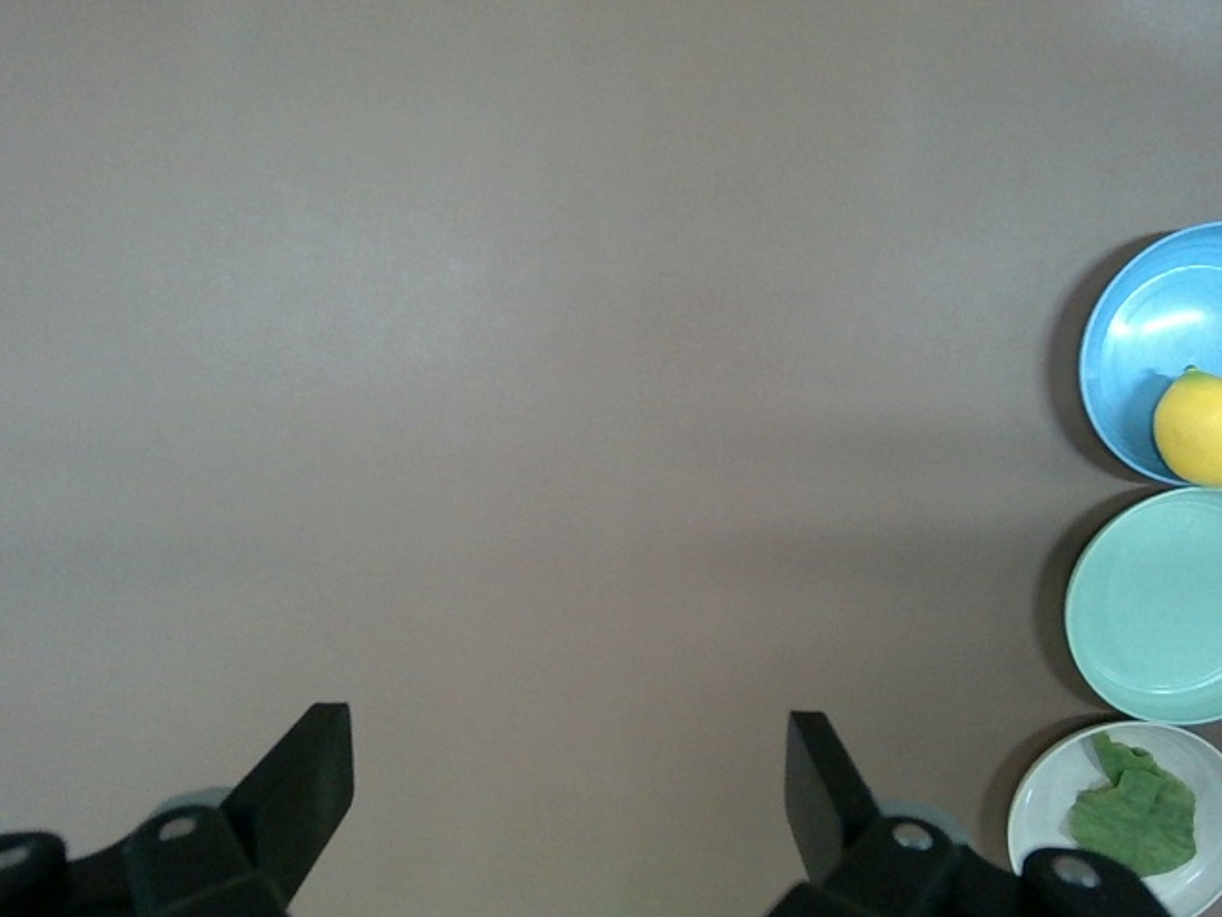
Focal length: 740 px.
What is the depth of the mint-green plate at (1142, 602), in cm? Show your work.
Physical size ≈ 18.2 cm
Edge pixels: (1143, 501), (1143, 719)
Size in the image = 719 - 501 = 218 px
Distance from the camera = focal length × physical size / size in the image = 740 × 18.2 / 218 = 61.8 cm
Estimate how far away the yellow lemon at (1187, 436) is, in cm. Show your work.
Physical size ≈ 8.5 cm
Edge pixels: (1187, 367), (1187, 480)
Size in the image = 480 - 367 = 113 px
Distance from the camera = focal length × physical size / size in the image = 740 × 8.5 / 113 = 55.7 cm
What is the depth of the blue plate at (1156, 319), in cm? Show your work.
Physical size ≈ 17.3 cm
Edge pixels: (1150, 247), (1150, 476)
Size in the image = 476 - 247 = 229 px
Distance from the camera = focal length × physical size / size in the image = 740 × 17.3 / 229 = 55.9 cm
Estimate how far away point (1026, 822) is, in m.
0.62
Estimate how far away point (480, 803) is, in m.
0.64
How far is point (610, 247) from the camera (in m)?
0.57
